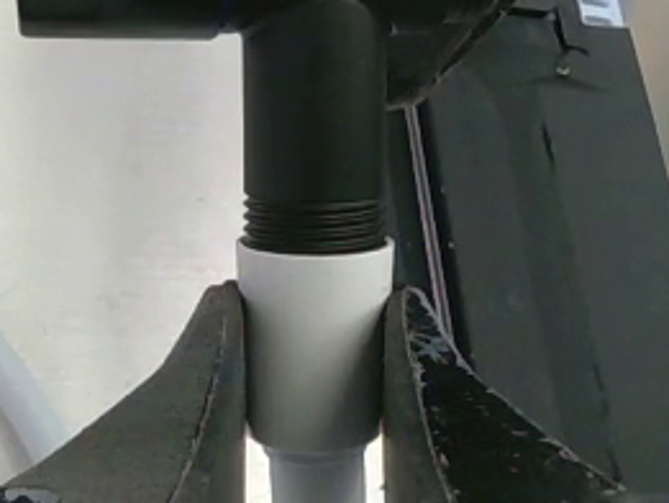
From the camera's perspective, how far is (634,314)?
45.9 centimetres

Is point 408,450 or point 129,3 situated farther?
point 129,3

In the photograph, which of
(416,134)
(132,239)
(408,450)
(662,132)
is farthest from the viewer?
(662,132)

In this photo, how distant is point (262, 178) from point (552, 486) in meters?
0.072

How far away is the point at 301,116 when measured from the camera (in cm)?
13.7

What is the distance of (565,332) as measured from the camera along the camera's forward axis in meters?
0.441

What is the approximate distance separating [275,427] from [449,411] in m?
0.051

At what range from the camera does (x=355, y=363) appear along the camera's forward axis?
142 mm

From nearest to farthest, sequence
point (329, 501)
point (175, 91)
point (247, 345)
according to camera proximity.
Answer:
point (247, 345), point (329, 501), point (175, 91)

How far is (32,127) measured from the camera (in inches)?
14.79

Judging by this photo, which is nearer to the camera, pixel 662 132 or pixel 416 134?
pixel 416 134

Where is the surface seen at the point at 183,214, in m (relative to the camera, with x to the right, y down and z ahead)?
(-0.059, -0.015, 0.389)

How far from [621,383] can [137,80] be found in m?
0.244

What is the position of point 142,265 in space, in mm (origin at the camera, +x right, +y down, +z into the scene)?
(-72, 5, 376)

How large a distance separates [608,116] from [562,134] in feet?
0.106

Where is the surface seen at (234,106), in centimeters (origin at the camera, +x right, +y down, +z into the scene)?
(-4.1, -6.0, 41.5)

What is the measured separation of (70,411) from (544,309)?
207mm

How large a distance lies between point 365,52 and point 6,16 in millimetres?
288

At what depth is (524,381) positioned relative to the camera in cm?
42.5

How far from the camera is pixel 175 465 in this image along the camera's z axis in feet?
0.277

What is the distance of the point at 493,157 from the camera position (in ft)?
1.505

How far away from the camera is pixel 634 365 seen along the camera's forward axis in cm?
44.9

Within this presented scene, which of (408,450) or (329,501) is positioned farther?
(329,501)
